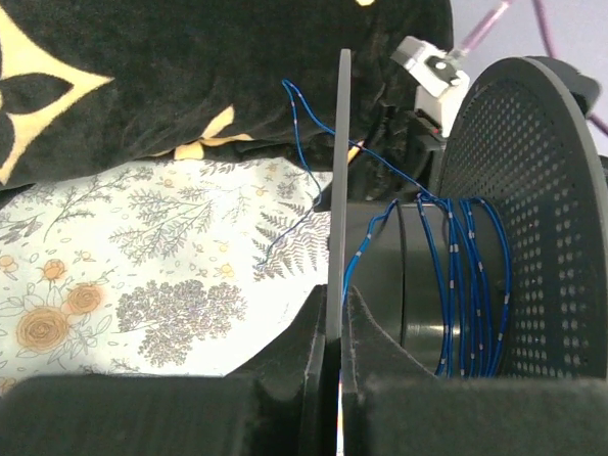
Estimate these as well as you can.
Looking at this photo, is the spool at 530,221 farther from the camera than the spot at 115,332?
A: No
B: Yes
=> A: No
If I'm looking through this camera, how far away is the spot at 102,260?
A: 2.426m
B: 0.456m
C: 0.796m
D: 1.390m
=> B: 0.456m
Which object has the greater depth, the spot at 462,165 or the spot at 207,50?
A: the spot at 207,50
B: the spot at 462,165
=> A: the spot at 207,50
